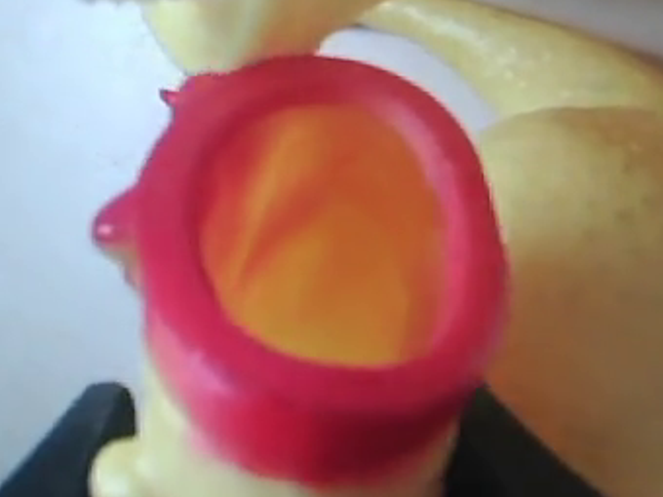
### Depth reading at pixel column 490, row 451?
About 9.7 cm.

### Say how far pixel column 580, row 297 is from pixel column 65, row 26.
About 22.1 cm.

### Say which is nearer to the lens: pixel column 623, row 10 or pixel column 125, row 39.
Pixel column 623, row 10.

### What depth would a depth sensor at the camera report for pixel column 78, row 455?
About 9.7 cm.

### From this vantage point, how far off is pixel column 61, row 34?
About 31.9 cm.

### Checking: how far is pixel column 580, row 297 from my camera right now?
About 16.1 cm.

